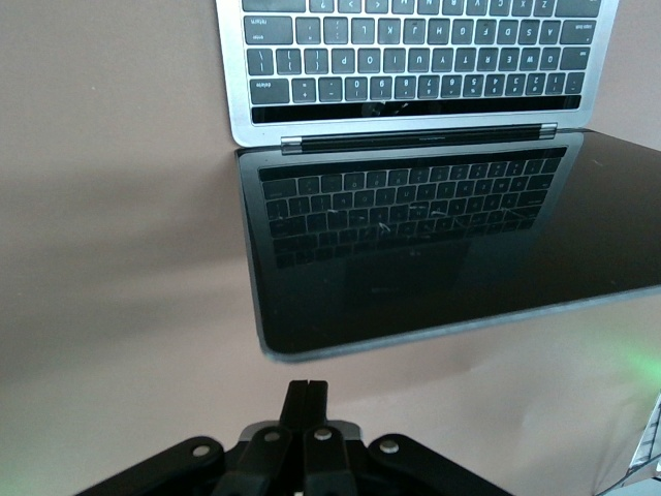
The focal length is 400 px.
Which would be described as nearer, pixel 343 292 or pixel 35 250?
pixel 343 292

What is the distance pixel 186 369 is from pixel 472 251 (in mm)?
282

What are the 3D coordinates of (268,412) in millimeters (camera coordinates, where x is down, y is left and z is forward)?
(157, 64, 391)

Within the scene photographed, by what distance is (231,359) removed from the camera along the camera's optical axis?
35.6 cm

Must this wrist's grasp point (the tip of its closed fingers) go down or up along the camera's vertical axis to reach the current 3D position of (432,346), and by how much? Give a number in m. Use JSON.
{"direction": "down", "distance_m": 0.035}

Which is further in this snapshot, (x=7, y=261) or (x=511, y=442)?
(x=511, y=442)

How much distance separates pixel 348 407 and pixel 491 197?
289mm

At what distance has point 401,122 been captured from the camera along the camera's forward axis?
30.3 cm

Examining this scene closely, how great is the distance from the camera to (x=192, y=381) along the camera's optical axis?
0.355m

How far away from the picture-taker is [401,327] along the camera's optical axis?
12.2 centimetres

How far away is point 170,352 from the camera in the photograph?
0.337m

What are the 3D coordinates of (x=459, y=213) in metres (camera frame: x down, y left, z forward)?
(-0.019, -0.060, 0.193)

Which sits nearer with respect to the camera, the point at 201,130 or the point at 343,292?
the point at 343,292

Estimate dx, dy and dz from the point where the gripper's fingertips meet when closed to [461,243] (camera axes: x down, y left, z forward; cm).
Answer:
(-6.6, -6.4, 0.3)

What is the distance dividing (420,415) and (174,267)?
0.315m

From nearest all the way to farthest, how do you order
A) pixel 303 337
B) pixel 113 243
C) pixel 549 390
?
pixel 303 337, pixel 113 243, pixel 549 390

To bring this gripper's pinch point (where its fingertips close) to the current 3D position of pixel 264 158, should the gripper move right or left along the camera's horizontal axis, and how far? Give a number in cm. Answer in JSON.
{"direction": "left", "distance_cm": 3.6}

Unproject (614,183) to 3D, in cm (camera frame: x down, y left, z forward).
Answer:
(-3.9, -16.0, 22.6)

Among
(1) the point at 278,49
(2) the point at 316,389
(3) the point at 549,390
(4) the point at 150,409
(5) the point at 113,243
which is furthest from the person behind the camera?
(3) the point at 549,390

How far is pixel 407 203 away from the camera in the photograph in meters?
0.204

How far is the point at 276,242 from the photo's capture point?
169 millimetres

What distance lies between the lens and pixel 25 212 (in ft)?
0.876

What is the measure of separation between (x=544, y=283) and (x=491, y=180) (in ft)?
0.349

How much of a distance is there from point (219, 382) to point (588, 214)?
1.034 feet

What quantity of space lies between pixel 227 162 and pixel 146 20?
9.7 centimetres

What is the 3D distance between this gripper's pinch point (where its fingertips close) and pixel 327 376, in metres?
0.235

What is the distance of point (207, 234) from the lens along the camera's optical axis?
11.99 inches
